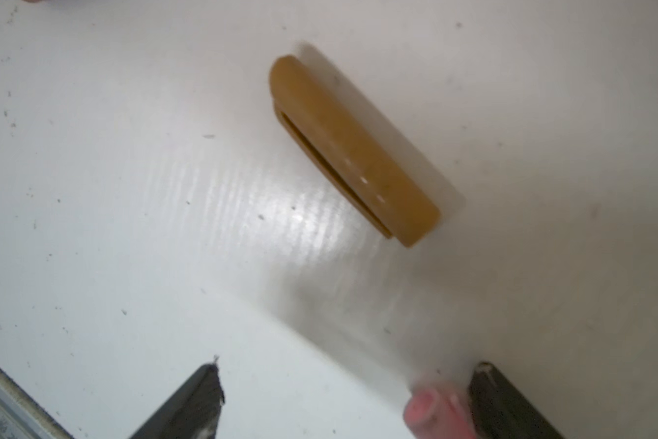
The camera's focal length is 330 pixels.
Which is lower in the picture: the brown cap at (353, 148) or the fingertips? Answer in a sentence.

In the picture, the fingertips appear lower than the brown cap at (353, 148).

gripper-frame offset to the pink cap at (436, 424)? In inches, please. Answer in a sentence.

Measured from the fingertips in the gripper frame, the pink cap at (436, 424) lies 1.1 inches right, 0.4 inches down and 0.2 inches back.

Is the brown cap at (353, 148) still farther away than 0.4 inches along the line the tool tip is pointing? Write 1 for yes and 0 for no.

1

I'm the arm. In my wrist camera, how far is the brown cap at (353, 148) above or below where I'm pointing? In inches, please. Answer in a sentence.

The vertical component of the brown cap at (353, 148)'s offset from the gripper axis, in the wrist image, is 2.4 inches up.

